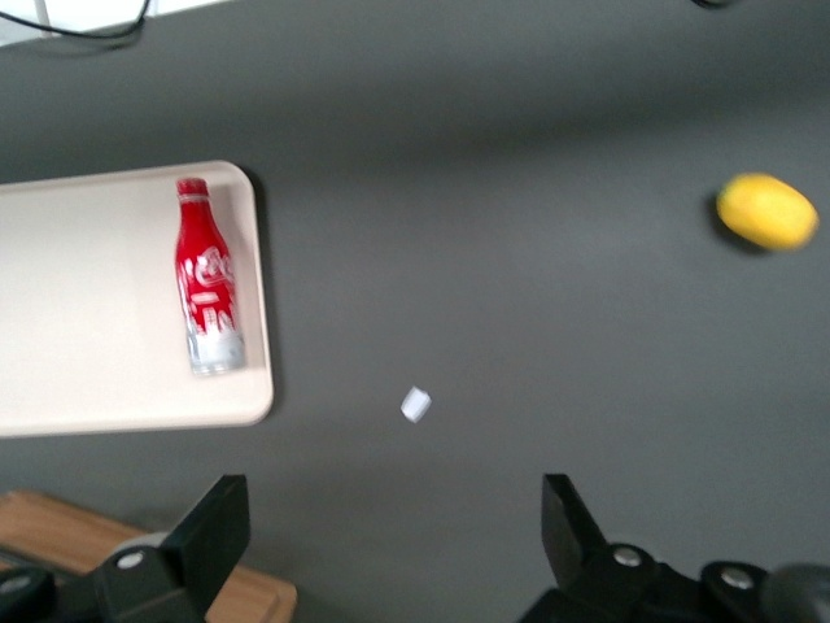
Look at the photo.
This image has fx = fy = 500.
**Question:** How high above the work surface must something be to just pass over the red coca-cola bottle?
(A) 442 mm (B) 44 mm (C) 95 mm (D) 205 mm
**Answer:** B

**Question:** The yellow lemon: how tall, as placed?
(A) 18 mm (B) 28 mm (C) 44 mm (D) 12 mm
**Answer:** C

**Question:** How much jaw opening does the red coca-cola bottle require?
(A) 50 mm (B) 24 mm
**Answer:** A

